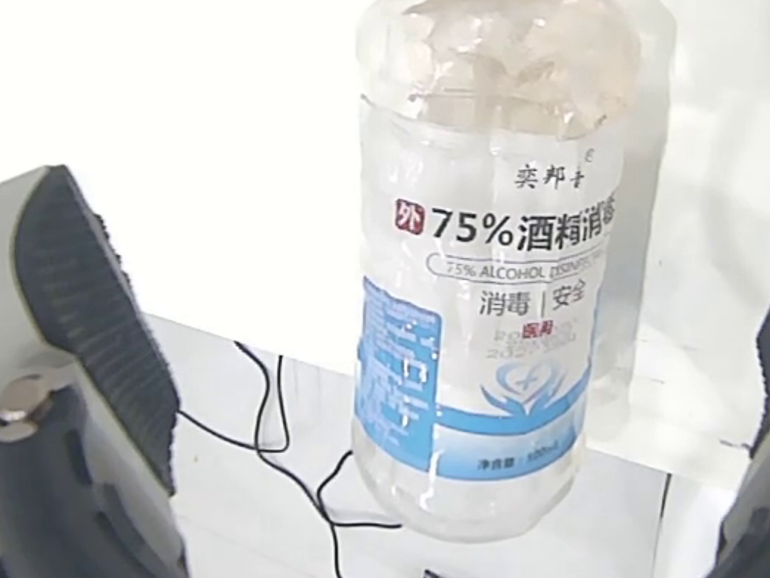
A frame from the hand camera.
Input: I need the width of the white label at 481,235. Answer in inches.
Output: 2.2 inches
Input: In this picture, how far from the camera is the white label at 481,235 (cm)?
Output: The white label at 481,235 sits about 15.2 centimeters away.
